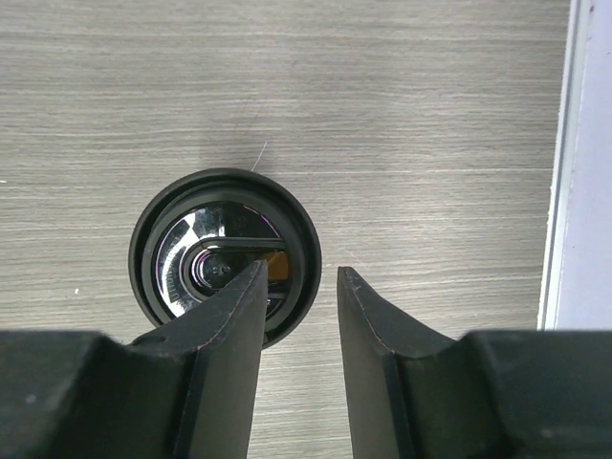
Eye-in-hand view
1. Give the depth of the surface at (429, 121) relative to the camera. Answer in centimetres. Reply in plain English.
The surface at (429, 121) sits 28.4 cm from the camera.
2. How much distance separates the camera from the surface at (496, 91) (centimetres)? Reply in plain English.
Looking through the camera, the surface at (496, 91) is about 28.6 cm away.
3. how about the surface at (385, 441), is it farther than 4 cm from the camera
yep
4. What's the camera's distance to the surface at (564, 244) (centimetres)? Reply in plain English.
The surface at (564, 244) has a depth from the camera of 31.0 cm.
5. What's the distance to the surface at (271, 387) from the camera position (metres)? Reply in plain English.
Looking through the camera, the surface at (271, 387) is about 0.303 m away.
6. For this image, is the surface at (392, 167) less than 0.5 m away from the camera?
yep
